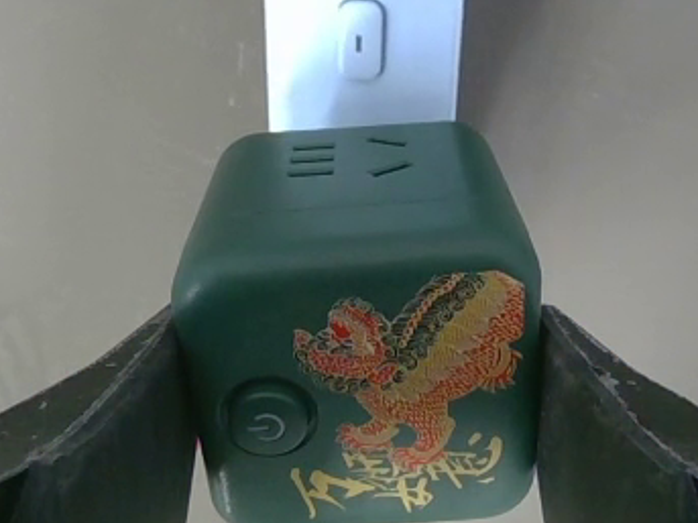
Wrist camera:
(1) Depth difference? the spot at pixel (x=420, y=314) vs. the spot at pixel (x=94, y=408). Tell me briefly.
Solution: 2.4 cm farther.
(2) Who's closer to the camera, the spot at pixel (x=49, y=265) or the spot at pixel (x=320, y=401)? Tell me briefly.
Solution: The spot at pixel (x=320, y=401) is nearer the lens.
(3) Depth-wise, the spot at pixel (x=169, y=137) or the spot at pixel (x=281, y=222): which comes first? Tell me briefly.
Solution: The spot at pixel (x=281, y=222).
